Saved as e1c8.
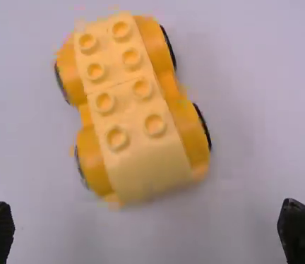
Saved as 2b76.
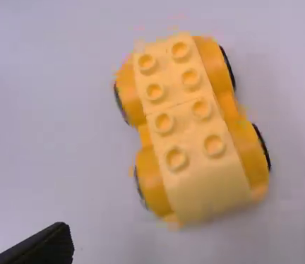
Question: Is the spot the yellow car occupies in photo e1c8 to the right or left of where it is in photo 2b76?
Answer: Left

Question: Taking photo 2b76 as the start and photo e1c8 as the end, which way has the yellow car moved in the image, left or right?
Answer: Left

